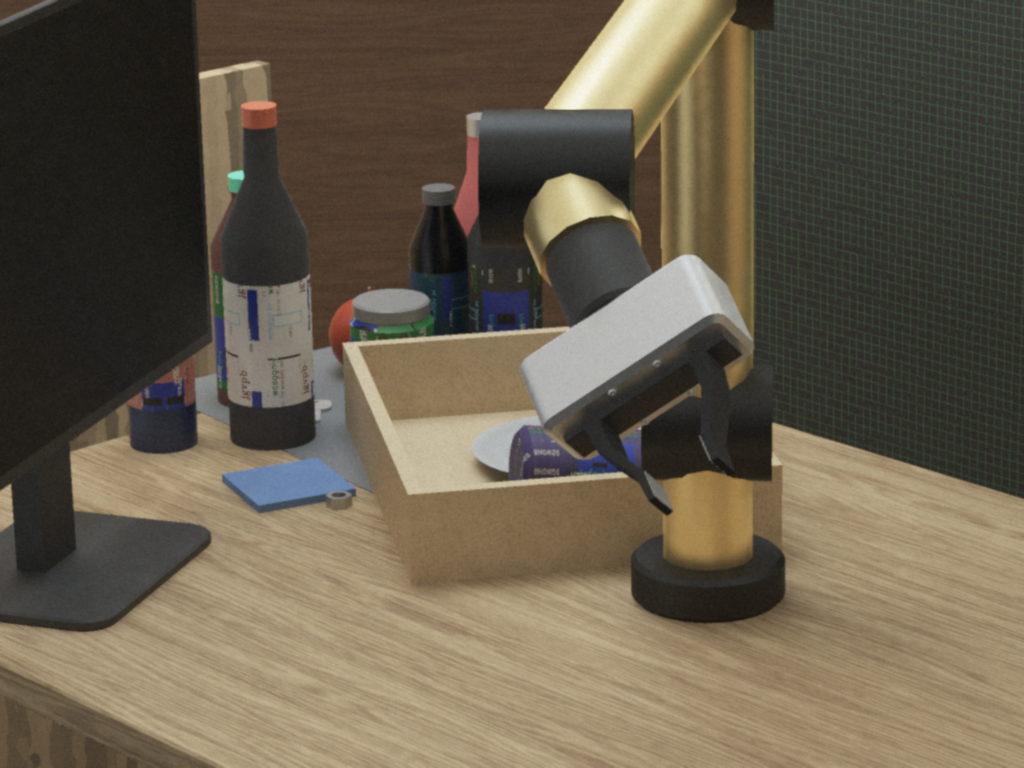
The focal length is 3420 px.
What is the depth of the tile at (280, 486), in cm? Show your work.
Actual span ≈ 9.2 cm
Edges: (237, 494), (340, 476)
Span in the image = √((340 − 237)² + (494 − 476)²) = 105 px
Depth = focal length × actual span / span in the image = 3420 × 9.2 / 105 = 299.7 cm
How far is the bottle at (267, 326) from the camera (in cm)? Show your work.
Actual span ≈ 30.7 cm
Edges: (258, 101), (273, 450)
Span in the image = √((273 − 258)² + (450 − 101)²) = 349 px
Depth = focal length × actual span / span in the image = 3420 × 30.7 / 349 = 300.8 cm
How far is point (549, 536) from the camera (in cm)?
269.5
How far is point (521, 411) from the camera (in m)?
3.072
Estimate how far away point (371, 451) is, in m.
2.882
